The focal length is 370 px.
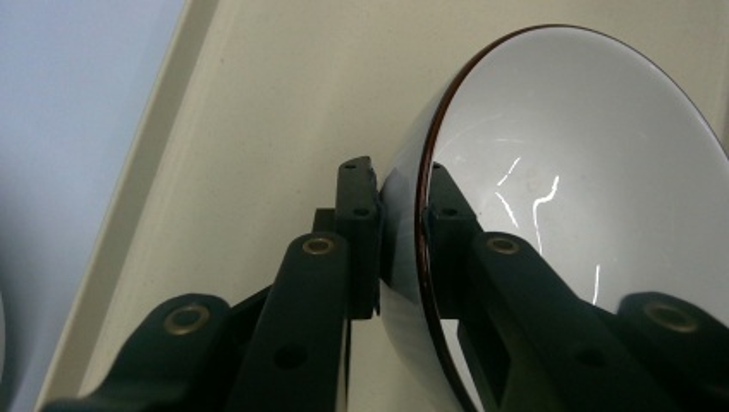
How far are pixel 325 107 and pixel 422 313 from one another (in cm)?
12.3

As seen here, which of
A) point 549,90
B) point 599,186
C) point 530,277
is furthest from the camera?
point 599,186

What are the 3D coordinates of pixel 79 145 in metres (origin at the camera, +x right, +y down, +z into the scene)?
(-0.130, -0.028, 0.169)

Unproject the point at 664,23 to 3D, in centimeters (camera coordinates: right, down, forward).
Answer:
(15.1, -9.2, 18.7)

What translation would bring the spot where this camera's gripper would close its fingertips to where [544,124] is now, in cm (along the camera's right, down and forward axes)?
(6.4, -2.7, 3.4)

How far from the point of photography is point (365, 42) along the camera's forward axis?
0.588 feet

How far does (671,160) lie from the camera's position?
5.34 inches

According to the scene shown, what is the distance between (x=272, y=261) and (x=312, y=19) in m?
0.117

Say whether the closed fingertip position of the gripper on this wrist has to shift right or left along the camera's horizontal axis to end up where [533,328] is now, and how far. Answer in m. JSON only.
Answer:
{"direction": "right", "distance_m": 0.020}

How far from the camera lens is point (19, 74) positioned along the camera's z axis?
171 millimetres

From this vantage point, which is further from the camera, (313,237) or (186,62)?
(186,62)

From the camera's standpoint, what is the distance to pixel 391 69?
178mm

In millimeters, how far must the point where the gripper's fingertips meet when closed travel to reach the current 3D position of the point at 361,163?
12

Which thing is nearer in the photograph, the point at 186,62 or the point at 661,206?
the point at 661,206

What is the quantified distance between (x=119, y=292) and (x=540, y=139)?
0.186 meters

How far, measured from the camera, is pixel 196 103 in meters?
0.171

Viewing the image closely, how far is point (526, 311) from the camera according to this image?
5.8 cm

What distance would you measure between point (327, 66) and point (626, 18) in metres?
0.152

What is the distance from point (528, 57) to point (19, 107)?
0.707 feet

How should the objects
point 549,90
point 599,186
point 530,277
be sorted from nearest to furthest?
point 530,277 → point 549,90 → point 599,186

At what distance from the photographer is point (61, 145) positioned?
16.8 centimetres

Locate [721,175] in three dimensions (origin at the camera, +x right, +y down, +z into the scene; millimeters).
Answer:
(122, -10, 127)

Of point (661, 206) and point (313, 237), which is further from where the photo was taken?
point (661, 206)

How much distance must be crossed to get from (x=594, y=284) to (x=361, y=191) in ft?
0.386

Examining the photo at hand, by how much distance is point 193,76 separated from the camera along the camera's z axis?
172mm

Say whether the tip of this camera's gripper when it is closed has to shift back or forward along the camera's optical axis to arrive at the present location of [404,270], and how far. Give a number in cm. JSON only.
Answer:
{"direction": "back", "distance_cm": 2.2}

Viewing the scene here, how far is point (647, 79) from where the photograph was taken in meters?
0.125
